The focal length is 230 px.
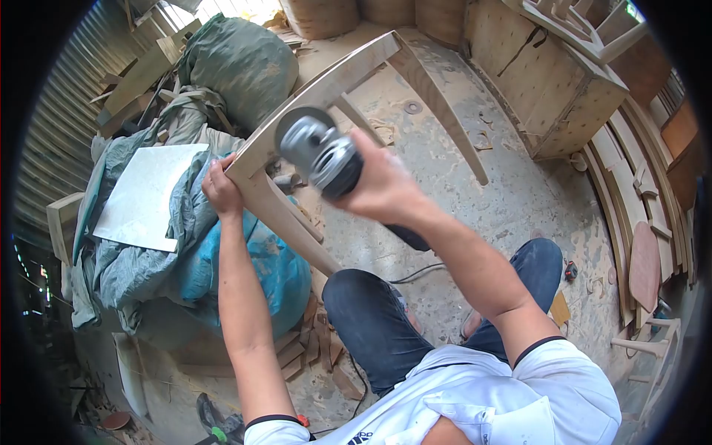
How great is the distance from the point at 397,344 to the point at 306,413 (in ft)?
2.302

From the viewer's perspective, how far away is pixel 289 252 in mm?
574

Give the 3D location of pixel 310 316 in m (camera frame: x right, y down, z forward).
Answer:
(-0.192, 0.319, 0.775)

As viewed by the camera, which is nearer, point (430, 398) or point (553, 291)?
point (430, 398)

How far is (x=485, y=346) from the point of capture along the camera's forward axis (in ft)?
1.497

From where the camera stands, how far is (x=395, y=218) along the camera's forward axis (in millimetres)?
253

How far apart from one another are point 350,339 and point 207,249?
391mm

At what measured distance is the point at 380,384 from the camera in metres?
0.452

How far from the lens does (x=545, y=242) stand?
1.227 ft

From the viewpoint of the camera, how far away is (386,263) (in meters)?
0.844

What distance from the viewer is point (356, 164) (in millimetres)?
247

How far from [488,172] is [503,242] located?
329mm

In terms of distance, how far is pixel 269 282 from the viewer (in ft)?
1.868

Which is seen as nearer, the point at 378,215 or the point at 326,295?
the point at 378,215

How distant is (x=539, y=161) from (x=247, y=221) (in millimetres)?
1300

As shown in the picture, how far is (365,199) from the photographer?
25.7 centimetres

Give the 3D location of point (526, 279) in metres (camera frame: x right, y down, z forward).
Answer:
(0.354, 0.111, 0.394)

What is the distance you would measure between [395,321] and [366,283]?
10.5 cm

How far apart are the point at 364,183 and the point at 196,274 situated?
486 mm

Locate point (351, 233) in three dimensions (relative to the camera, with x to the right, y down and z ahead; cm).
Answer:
(-4.5, 1.8, 89.8)

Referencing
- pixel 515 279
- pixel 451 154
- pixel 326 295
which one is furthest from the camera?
pixel 451 154

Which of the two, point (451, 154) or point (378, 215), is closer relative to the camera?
point (378, 215)

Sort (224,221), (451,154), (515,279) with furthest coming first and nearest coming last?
(451,154) > (224,221) > (515,279)
